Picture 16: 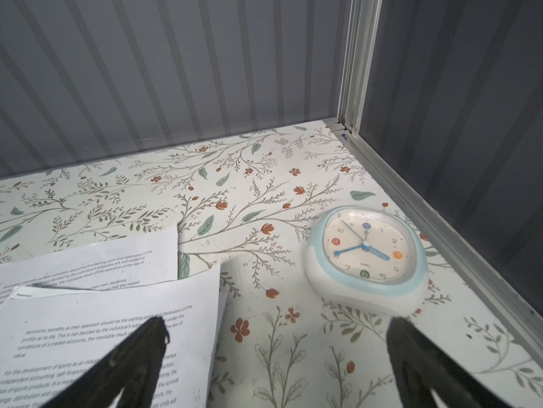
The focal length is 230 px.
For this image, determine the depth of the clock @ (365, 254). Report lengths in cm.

19.5

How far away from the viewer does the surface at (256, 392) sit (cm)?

16.8

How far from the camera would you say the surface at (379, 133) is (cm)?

41.3

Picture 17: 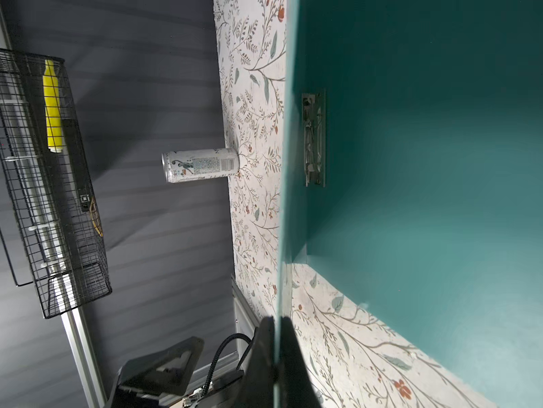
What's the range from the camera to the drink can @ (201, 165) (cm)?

45.4

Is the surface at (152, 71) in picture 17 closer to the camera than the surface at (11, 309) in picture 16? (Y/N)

N.

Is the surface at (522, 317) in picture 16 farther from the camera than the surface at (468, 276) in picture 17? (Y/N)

Y.

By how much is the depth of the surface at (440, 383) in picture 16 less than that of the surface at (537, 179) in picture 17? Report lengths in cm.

3.9

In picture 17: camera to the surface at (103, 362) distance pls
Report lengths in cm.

60.0

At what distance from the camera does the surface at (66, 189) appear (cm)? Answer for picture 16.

35.5

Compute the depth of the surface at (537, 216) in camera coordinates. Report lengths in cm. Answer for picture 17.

10.8

